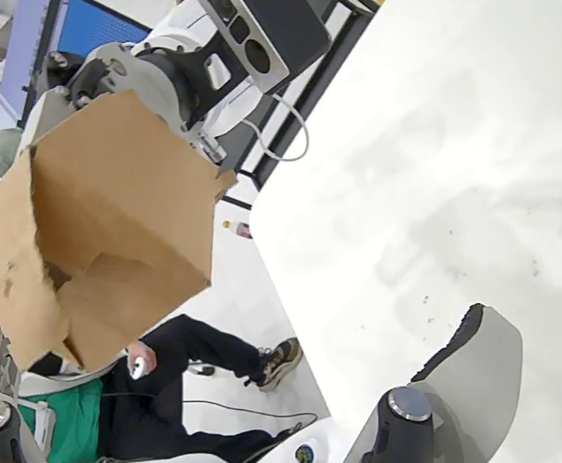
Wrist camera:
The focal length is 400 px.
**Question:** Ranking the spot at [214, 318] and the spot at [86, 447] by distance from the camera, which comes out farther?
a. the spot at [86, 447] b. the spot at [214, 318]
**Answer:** b

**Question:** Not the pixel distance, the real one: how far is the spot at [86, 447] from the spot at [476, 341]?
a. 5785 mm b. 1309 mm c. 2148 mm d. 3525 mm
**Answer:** b

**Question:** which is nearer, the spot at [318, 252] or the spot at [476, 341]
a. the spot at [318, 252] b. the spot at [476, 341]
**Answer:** b

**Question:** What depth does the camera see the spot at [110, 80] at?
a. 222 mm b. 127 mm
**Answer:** a

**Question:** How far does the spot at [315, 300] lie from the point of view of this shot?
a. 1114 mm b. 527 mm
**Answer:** b

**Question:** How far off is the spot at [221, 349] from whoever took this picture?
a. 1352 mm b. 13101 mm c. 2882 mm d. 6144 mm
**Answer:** a

